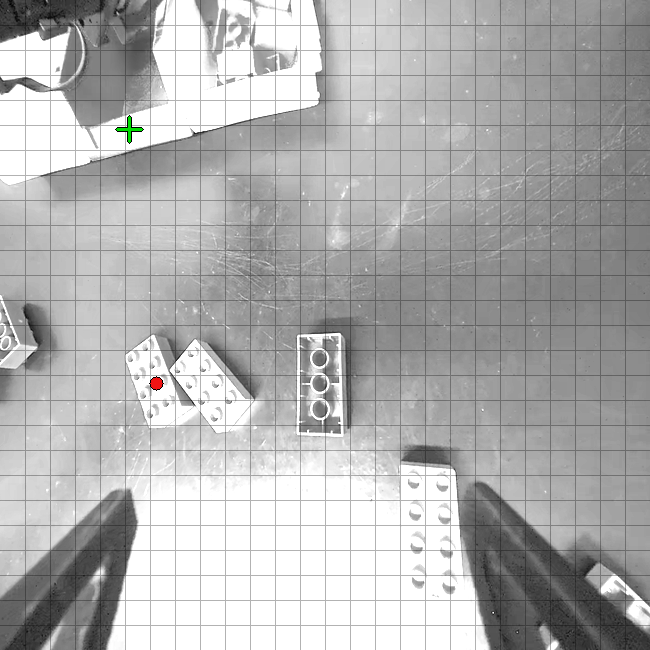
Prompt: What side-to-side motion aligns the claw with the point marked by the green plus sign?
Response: 14.1 cm to the left.

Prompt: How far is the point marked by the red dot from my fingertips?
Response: I'd put it at 22.0 cm.

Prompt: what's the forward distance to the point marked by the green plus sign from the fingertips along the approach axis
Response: Approximately 31.6 cm.

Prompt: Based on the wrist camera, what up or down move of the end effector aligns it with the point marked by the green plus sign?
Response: Target offset 6.9 cm up.

